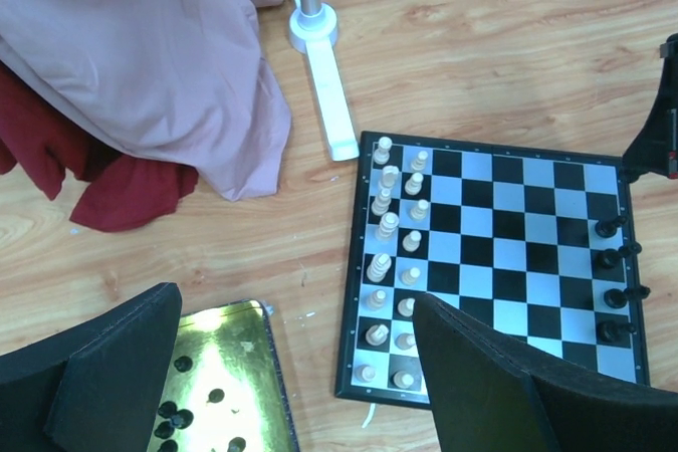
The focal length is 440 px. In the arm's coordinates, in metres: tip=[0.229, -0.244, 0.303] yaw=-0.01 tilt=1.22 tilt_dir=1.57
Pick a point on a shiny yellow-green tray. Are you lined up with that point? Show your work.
Shiny yellow-green tray: pixel (234, 429)
Where the gripper would land if lowered vertically: (303, 366)
Error right in the image ≈ -0.063 m
Error up in the image ≈ -0.059 m
Image right, in the arm's axes = (cos(yaw), sin(yaw)) = (cos(-0.01), sin(-0.01)) = (1.000, -0.010)
Image up, in the arm's axes = (-sin(yaw), cos(yaw)) = (0.010, 1.000)
Move = error right × image right + error up × image up = -0.063 × (1.000, -0.010) + (-0.059) × (0.010, 1.000) = (-0.064, -0.058) m
Target = tip + move = (0.229, -0.244) + (-0.064, -0.058) = (0.165, -0.302) m
Distance to move = √((-0.064)² + (-0.058)²) = 0.086 m
Lined up (within 0.02 m)? 0.086 ≥ 0.02, so no
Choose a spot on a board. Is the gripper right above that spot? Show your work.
Board: pixel (521, 201)
Where the gripper would land if lowered vertically: (303, 366)
Error right in the image ≈ 0.223 m
Error up in the image ≈ 0.167 m
Image right, in the arm's axes = (cos(yaw), sin(yaw)) = (cos(-0.01), sin(-0.01)) = (1.000, -0.010)
Image up, in the arm's axes = (-sin(yaw), cos(yaw)) = (0.010, 1.000)
Move = error right × image right + error up × image up = 0.223 × (1.000, -0.010) + 0.167 × (0.010, 1.000) = (0.225, 0.165) m
Target = tip + move = (0.229, -0.244) + (0.225, 0.165) = (0.454, -0.079) m
Distance to move = √(0.225² + 0.165²) = 0.279 m
Lined up (within 0.02 m)? 0.279 ≥ 0.02, so no
